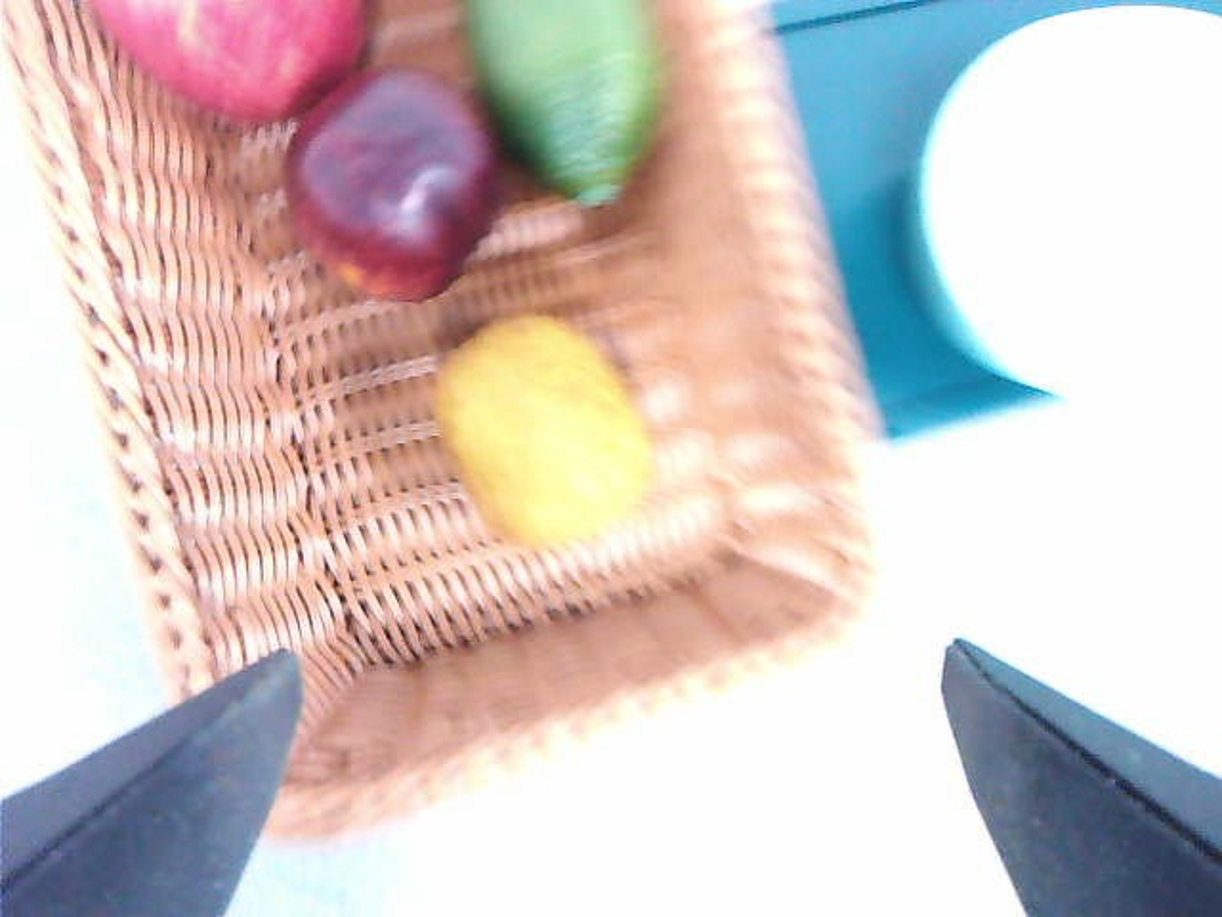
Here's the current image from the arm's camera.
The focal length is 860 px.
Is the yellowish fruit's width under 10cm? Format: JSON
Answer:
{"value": true}
